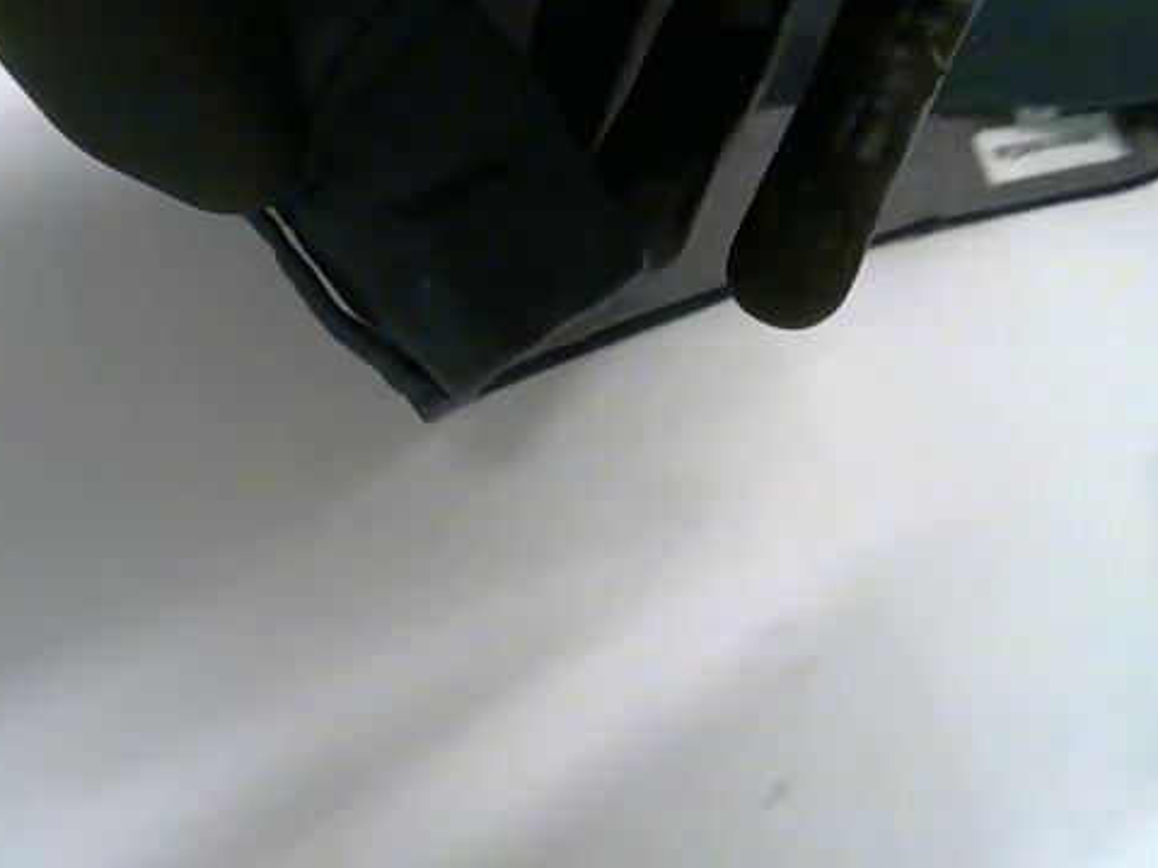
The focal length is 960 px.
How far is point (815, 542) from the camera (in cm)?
22.4
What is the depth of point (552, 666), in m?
0.189
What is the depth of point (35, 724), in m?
0.151
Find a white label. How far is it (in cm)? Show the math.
Position in the image: (1045, 151)
Edge pixels: (1042, 110), (1056, 174)
Apparent span = √((1056 − 1042)² + (174 − 110)²) = 66 px
Physical span ≈ 2.0 cm
Distance = focal length × physical span / apparent span = 960 × 2.0 / 66 = 29.1 cm
